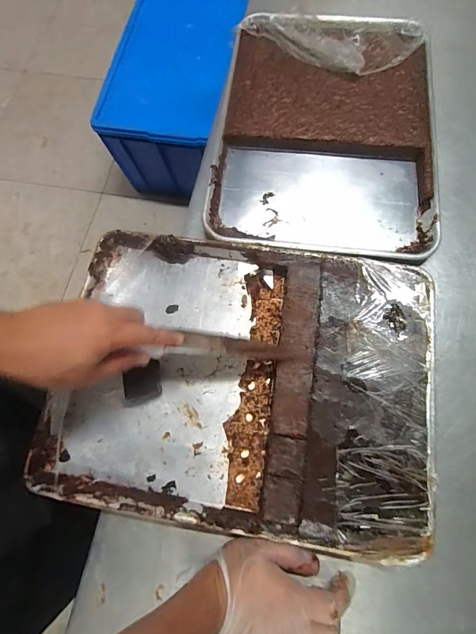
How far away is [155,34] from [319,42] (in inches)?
36.40

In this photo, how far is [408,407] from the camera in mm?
409

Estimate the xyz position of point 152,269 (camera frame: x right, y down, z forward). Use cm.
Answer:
(-11.7, -7.0, 51.0)

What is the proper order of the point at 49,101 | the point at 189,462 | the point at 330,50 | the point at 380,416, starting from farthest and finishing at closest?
the point at 49,101 → the point at 330,50 → the point at 189,462 → the point at 380,416

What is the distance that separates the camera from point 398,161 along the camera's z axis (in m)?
0.513

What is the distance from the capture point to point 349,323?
1.440ft

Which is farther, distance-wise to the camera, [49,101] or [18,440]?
[49,101]

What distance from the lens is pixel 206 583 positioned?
0.373 m

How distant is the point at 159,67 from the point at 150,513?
1335mm

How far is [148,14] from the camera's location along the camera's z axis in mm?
1165

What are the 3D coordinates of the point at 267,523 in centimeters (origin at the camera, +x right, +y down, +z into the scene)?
(3.3, 21.1, 40.0)

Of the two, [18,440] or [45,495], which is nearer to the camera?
[45,495]

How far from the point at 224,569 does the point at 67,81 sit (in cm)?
190.8

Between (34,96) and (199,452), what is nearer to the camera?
(199,452)

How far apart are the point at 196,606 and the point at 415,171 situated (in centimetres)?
58.2

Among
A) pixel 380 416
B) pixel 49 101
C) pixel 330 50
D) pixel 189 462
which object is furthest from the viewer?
pixel 49 101

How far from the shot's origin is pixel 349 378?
0.426 m

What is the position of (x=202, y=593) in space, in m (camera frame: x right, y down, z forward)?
(-0.029, 0.246, 0.360)

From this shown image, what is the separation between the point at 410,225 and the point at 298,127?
0.736ft

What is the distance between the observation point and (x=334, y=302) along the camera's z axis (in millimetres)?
448

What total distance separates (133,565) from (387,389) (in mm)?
342

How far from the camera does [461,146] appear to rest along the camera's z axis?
1.674 feet

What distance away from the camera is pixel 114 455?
1.517 feet
